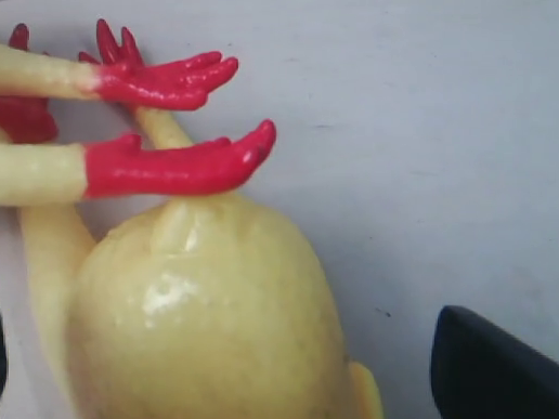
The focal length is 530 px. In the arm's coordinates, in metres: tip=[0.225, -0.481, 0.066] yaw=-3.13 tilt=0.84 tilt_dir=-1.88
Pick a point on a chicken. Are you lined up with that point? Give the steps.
Chicken: at (202, 365)
Spot straight below the gripper: (208, 347)
Offset right in the image ~ -0.001 m
Offset up in the image ~ -0.004 m
Image right, in the arm's axes = (cos(yaw), sin(yaw)) = (cos(-3.13), sin(-3.13)) = (-1.000, -0.012)
Image up, in the arm's axes = (-sin(yaw), cos(yaw)) = (0.012, -1.000)
Move = offset right * image right + offset up * image up = -0.001 * (-1.000, -0.012) + (-0.004) * (0.012, -1.000) = (0.001, 0.004) m
Target = tip + move = (0.225, -0.481) + (0.001, 0.004) = (0.226, -0.477) m
Distance to move = sqrt(0.001**2 + 0.004**2) = 0.004 m
Lined up (within 0.02 m)? 0.004 < 0.02, so yes
